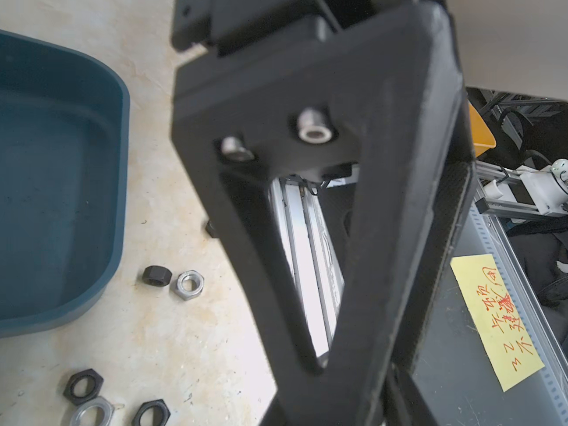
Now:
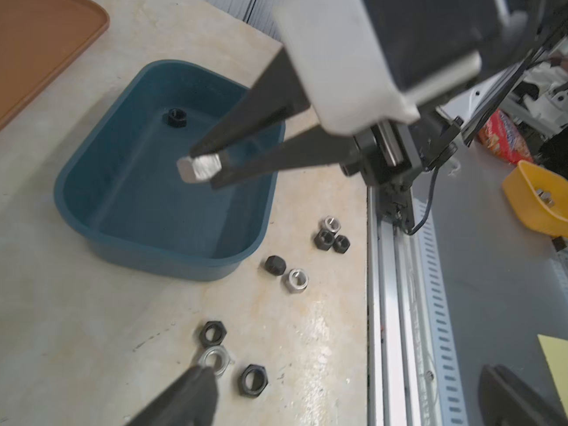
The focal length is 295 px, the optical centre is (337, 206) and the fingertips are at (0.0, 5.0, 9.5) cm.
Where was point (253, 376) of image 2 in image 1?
[152, 412]
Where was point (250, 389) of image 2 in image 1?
out of view
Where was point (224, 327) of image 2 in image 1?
[98, 373]
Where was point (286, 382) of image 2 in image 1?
[196, 401]
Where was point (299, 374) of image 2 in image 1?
[211, 386]
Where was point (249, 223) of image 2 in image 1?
[107, 235]
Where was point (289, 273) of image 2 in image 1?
[178, 279]
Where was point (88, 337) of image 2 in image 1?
out of view
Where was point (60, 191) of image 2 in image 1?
out of view
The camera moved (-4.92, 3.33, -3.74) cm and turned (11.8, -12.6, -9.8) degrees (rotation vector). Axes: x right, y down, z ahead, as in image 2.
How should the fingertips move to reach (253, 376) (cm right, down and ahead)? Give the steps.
Same point in image 1: (152, 412)
Lens distortion: small
Without the rotation = (152, 412) rotated by (-11.8, 12.6, 9.8) degrees = (174, 449)
Parallax in x = 174 - 253 = -79 px
Pixels from centre = 174 - 337 = -163 px
Depth = (focal length * move right - pixels from centre * move ahead) / parallax = (295 * (-4.92) - (-163) * (-3.74)) / (-79) = (-1451.4 - 609.62) / (-79) = -2061.02 / (-79) = 26.1 cm
Right of the camera: about -7.5 cm
Down from the camera: about 14.0 cm
From the fingertips = (right, down, depth) - fingertips = (-7.5, 14.0, 26.1) - (0.0, 5.0, 9.5) = (-7.5, 9.0, 16.6) cm
Is that point where the fingertips would close? no
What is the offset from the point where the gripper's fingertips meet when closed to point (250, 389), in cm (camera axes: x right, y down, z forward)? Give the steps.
Same point in image 1: out of view, so can't triangulate
Estimated depth: about 25.5 cm
Right of the camera: about -7.7 cm
Down from the camera: about 14.8 cm
From the fingertips = (right, down, depth) - fingertips = (-7.7, 14.8, 25.5) - (0.0, 5.0, 9.5) = (-7.7, 9.8, 16.0) cm
Is that point where the fingertips would close? no
